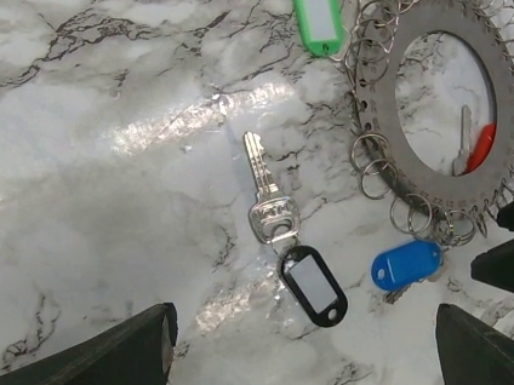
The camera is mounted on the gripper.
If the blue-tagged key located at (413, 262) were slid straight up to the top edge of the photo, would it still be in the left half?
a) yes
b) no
b
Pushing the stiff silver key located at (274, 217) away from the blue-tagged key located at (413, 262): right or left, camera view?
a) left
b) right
a
